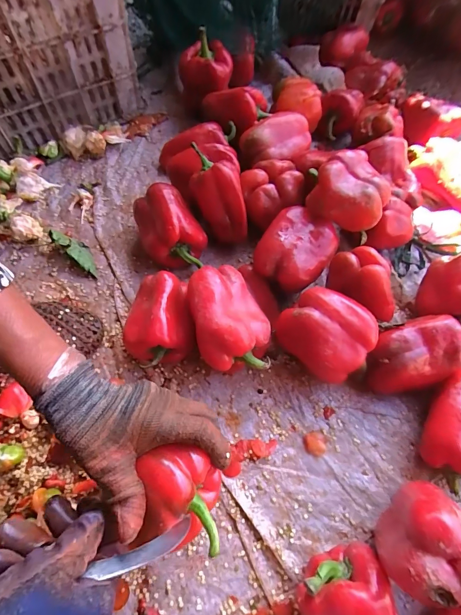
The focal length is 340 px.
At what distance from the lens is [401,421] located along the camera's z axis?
0.42 m

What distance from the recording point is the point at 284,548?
0.36 meters

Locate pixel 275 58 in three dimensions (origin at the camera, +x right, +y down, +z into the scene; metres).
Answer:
(0.092, -0.508, 0.704)

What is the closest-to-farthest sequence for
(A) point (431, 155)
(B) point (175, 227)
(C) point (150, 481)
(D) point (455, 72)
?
(C) point (150, 481) → (B) point (175, 227) → (A) point (431, 155) → (D) point (455, 72)

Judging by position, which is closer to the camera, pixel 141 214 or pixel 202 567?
pixel 202 567

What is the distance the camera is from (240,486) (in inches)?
15.23

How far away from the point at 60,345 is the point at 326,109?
1.907ft

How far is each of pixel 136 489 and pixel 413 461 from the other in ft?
1.05

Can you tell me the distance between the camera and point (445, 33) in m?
0.76

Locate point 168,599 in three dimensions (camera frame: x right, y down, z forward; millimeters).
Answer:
(-61, 290, 342)

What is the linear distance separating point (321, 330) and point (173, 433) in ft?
0.63

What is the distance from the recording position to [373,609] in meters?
0.28

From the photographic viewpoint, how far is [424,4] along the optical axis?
740mm

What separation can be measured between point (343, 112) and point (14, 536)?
71.0 cm

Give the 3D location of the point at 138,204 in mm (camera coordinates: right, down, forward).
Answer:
(-131, -147, 492)

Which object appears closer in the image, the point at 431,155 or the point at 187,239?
the point at 187,239

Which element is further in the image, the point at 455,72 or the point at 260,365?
the point at 455,72

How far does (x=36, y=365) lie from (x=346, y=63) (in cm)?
76.4

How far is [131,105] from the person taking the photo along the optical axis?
64.1 centimetres

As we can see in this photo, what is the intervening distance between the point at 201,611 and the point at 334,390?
27.0 cm

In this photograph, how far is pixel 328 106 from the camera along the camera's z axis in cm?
59.8

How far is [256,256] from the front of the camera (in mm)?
447

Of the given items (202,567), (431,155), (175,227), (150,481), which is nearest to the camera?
(150,481)
